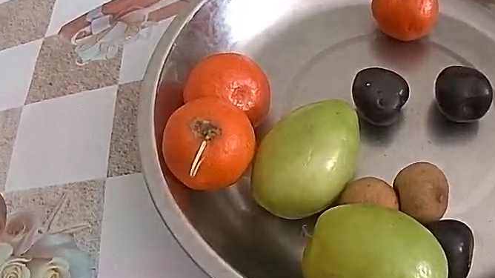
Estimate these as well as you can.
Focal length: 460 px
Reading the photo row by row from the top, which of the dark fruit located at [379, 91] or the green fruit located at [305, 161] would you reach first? the dark fruit
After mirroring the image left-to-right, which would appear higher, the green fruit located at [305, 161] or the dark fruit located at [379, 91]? the dark fruit
